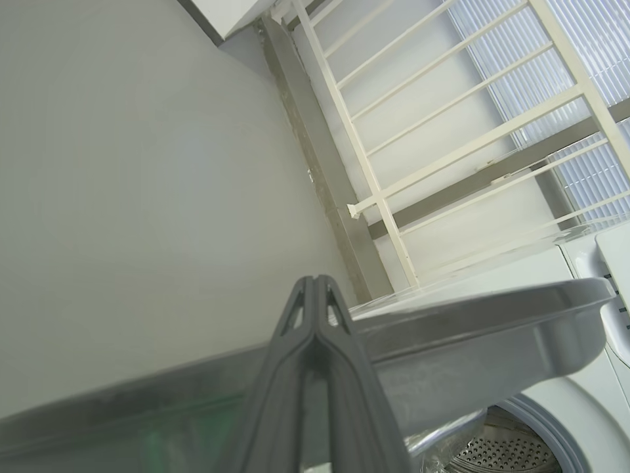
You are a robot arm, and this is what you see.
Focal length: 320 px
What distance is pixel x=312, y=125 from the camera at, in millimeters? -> It's roughly 1297mm from the lens.
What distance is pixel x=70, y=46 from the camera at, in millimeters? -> Approximately 701mm.
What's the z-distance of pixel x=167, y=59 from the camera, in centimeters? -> Approximately 94.0cm.
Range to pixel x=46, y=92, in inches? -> Approximately 24.6in.
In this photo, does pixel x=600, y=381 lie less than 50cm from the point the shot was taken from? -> yes
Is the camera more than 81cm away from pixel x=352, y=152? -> yes
